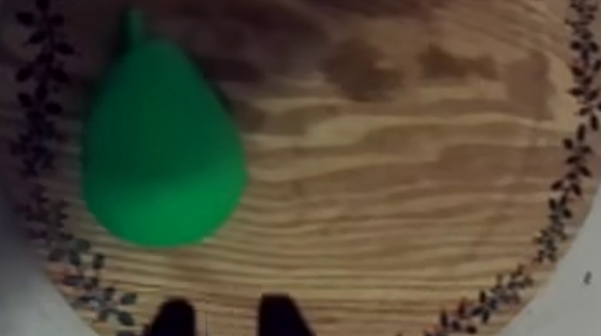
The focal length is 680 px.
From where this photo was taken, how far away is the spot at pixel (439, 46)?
12.0 inches.

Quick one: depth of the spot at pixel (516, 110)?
12.8 inches.

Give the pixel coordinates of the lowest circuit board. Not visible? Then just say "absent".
absent

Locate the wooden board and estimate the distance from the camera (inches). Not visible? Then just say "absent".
(415, 98), 12.2 inches

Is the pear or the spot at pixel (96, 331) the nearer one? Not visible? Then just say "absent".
The pear.

